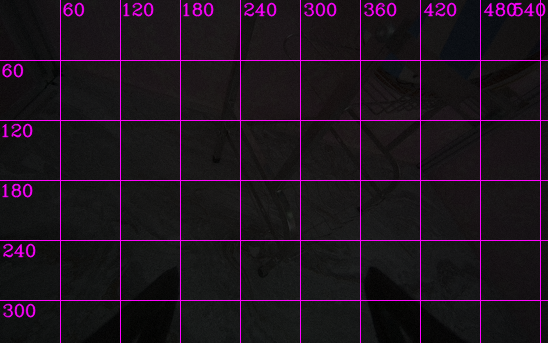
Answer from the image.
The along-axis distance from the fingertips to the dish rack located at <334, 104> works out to 9.3 centimeters.
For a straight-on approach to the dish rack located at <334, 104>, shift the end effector 5.1 centimeters right and 6.2 centimeters up.
